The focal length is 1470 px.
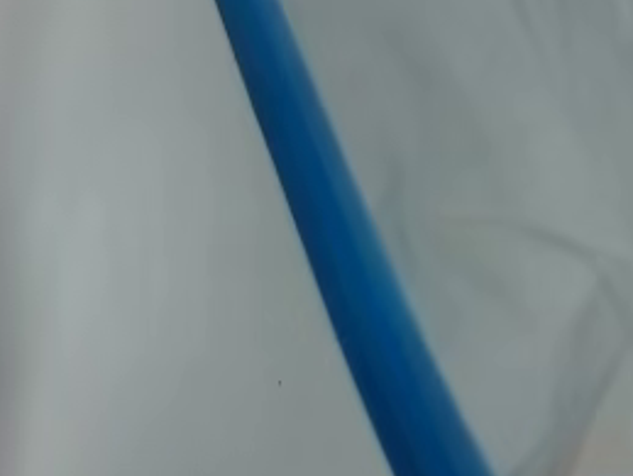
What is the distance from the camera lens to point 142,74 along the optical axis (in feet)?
1.596

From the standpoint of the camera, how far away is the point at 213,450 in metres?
0.417

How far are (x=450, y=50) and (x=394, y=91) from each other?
2.3 centimetres

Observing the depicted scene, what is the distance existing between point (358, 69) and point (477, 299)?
79mm

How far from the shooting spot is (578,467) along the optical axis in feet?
0.926

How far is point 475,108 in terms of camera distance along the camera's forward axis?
0.322 metres

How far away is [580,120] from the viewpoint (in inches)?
11.40

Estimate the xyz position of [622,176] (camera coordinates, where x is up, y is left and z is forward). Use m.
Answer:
(0.012, -0.058, 0.278)

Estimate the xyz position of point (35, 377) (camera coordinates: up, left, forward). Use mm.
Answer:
(-50, 101, 545)

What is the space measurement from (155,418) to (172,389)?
14 mm

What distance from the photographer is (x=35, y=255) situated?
55.8 cm

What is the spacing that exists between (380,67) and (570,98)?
0.075 m

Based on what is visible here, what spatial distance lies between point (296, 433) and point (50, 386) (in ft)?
0.583

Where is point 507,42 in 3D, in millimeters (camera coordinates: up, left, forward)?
(42, -41, 314)

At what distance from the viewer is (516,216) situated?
306 mm

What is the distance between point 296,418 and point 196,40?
13.4 centimetres

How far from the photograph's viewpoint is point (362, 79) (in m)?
0.364

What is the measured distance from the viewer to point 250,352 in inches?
15.93
